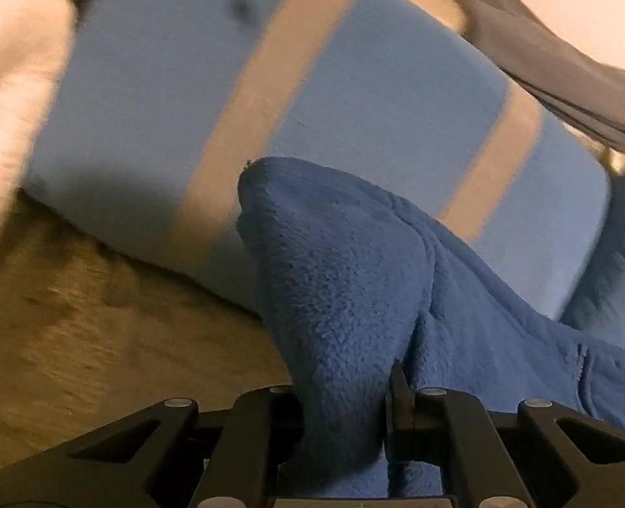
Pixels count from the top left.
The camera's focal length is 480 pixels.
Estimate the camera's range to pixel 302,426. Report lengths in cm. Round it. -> Its depth is about 10 centimeters.
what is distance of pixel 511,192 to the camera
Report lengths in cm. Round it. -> It's 39 centimeters away.
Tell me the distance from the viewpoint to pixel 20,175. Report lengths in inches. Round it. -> Its depth is about 13 inches.
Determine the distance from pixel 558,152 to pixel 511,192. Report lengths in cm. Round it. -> Around 7 centimeters, point to point.
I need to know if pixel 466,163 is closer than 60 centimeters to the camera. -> yep
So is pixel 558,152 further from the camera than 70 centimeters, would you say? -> nope
